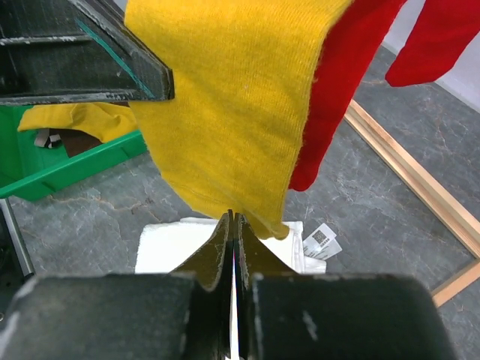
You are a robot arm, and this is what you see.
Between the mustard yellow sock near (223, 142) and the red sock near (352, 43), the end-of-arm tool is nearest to the mustard yellow sock.
